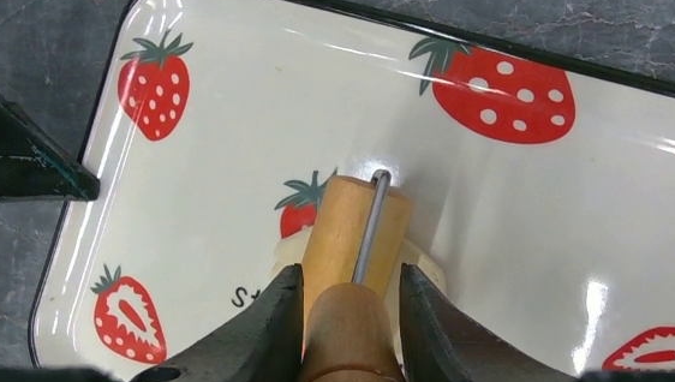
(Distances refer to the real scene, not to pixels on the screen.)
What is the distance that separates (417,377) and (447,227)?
0.526ft

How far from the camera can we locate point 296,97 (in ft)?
0.92

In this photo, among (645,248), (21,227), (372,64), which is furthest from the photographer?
(21,227)

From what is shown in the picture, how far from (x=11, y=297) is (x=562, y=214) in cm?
35.1

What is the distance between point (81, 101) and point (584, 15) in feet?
0.98

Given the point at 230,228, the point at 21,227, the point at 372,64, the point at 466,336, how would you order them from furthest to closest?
1. the point at 21,227
2. the point at 230,228
3. the point at 372,64
4. the point at 466,336

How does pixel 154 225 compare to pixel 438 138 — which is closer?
pixel 438 138

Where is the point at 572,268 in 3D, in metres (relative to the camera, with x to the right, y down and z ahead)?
(0.105, 0.034, 0.224)

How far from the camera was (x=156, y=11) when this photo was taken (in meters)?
0.31

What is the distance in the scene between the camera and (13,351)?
0.35 metres

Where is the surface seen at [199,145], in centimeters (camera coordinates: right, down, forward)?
(-7.8, -2.5, 30.2)

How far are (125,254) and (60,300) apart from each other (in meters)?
0.05

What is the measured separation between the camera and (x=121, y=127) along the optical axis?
0.32 metres

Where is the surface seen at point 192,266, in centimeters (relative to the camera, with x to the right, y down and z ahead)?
(-8.2, 4.3, 29.8)

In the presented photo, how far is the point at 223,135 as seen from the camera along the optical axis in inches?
11.67

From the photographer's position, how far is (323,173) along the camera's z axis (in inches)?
10.73

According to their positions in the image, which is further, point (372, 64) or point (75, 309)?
point (75, 309)

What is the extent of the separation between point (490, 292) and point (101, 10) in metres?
0.29

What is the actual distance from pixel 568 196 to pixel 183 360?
19.5cm

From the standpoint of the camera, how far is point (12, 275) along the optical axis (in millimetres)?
355

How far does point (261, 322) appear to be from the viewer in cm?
9.8

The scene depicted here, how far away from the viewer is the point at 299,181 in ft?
0.91

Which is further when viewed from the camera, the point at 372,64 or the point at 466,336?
the point at 372,64
